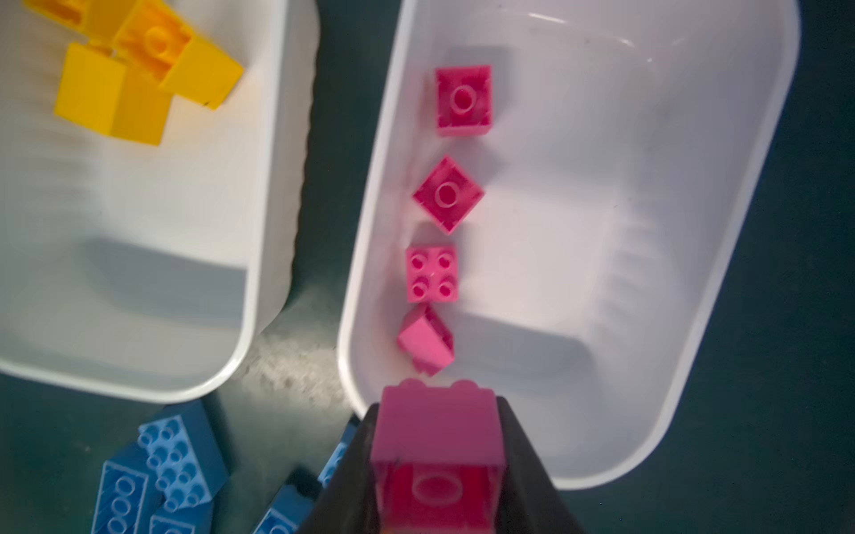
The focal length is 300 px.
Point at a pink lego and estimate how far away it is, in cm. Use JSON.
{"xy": [464, 91], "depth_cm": 16.7}
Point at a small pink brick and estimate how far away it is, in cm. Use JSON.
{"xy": [425, 340], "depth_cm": 17.8}
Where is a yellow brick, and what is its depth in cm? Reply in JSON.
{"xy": [108, 97], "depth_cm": 16.4}
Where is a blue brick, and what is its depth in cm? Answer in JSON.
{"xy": [176, 440], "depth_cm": 20.8}
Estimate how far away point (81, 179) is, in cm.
18.9
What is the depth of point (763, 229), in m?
0.19
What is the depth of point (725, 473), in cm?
21.6
